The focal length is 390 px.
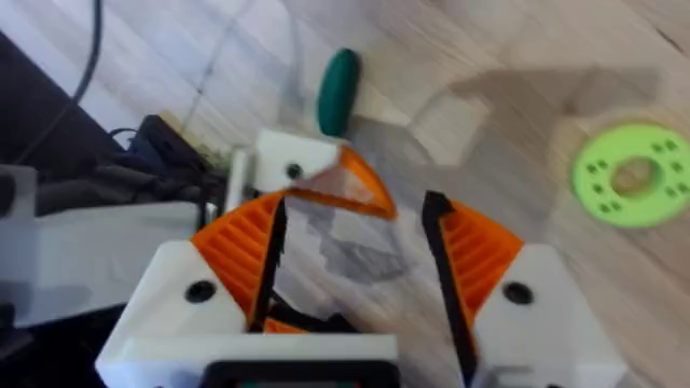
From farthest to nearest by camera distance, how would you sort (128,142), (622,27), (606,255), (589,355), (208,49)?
(128,142)
(208,49)
(606,255)
(622,27)
(589,355)

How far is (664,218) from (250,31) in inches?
17.05

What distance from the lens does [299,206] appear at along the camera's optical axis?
1.473ft

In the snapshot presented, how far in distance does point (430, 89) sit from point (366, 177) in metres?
0.17

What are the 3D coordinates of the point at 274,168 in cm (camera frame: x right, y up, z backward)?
(-4.6, 1.2, -24.1)

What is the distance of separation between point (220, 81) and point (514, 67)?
12.04 inches

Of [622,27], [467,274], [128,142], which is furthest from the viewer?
[128,142]

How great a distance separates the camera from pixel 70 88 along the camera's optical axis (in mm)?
507

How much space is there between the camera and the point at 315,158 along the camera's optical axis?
0.24 m

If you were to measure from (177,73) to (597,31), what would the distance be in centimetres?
42.5

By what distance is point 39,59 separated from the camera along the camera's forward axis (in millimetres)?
511

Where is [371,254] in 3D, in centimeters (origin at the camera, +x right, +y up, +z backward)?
(2.4, -7.4, -43.7)

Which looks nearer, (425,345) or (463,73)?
(463,73)

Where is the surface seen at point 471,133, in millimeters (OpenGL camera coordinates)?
(116, 53, -376)

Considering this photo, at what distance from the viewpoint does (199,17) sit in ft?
1.41

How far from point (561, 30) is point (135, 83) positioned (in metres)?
0.46

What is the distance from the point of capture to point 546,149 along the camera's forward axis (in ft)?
1.18

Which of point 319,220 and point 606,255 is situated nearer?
point 606,255

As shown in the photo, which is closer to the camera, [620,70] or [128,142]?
[620,70]

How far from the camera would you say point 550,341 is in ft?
0.31

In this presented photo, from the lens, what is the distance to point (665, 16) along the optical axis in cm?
31.2

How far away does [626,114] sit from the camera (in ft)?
1.10

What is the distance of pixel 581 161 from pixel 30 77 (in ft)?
2.33
